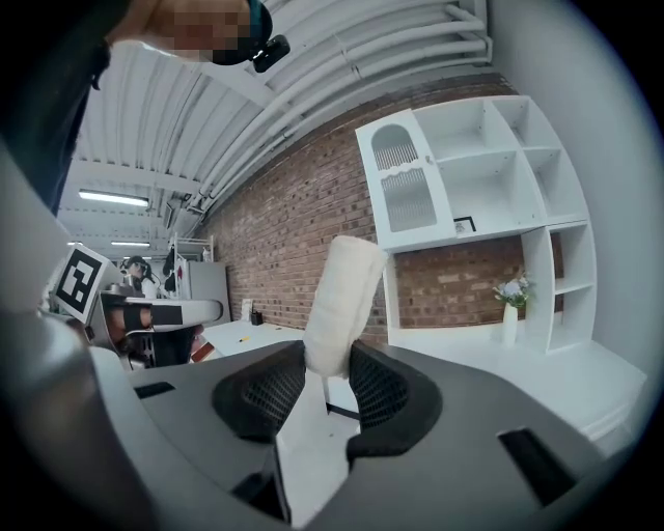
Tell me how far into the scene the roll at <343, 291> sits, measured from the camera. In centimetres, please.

9.7

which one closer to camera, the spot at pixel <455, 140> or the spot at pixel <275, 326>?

spot at pixel <455, 140>

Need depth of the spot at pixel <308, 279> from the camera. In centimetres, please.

122.4

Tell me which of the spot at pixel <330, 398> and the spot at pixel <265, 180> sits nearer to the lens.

spot at pixel <330, 398>

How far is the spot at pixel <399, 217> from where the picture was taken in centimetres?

57.9

